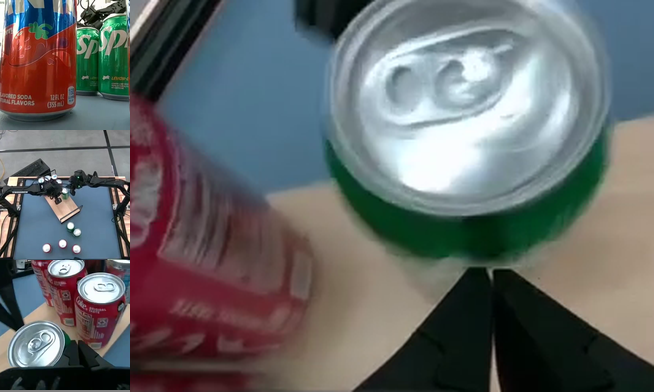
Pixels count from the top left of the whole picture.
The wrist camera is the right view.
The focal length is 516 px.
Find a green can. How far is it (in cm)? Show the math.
Pixel: (469, 111)
Endpoints: (330, 110), (607, 119)
Size in pixels = √((607 − 330)² + (119 − 110)²) = 277 px
Actual size ≈ 5.1 cm
Distance = focal length × actual size / size in pixels = 516 × 5.1 / 277 = 9.5 cm
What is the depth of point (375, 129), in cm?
9.7
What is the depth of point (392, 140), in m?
0.096
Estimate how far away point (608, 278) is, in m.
0.204
